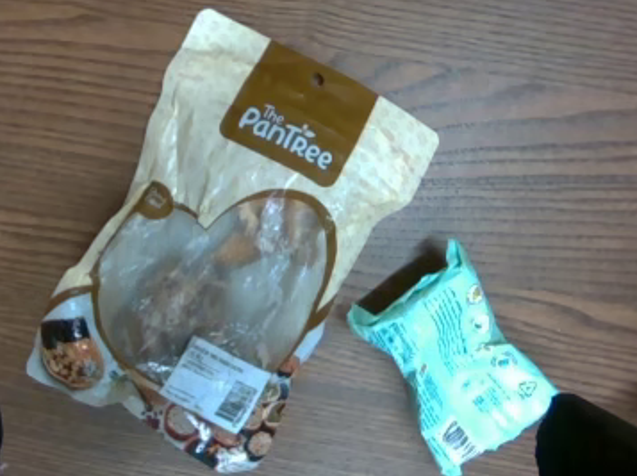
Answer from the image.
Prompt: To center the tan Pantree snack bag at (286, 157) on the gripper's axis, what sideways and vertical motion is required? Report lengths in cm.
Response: The alignment correction needed for the tan Pantree snack bag at (286, 157) in the tool frame is 1.3 cm right and 3.6 cm down.

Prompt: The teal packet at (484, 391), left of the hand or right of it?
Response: In this image, the teal packet at (484, 391) sits on the gripper's right.

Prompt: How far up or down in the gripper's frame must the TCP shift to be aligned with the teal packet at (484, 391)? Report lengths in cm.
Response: The up/down move of the end effector in its own frame that lines it up with the teal packet at (484, 391) is 15.1 cm down.

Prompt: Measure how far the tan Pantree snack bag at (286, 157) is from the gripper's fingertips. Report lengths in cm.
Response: The tan Pantree snack bag at (286, 157) is located 22.0 cm from the end effector's fingertips.

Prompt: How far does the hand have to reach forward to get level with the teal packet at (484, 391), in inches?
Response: The axial distance from the jaws to the teal packet at (484, 391) is 6.6 in.

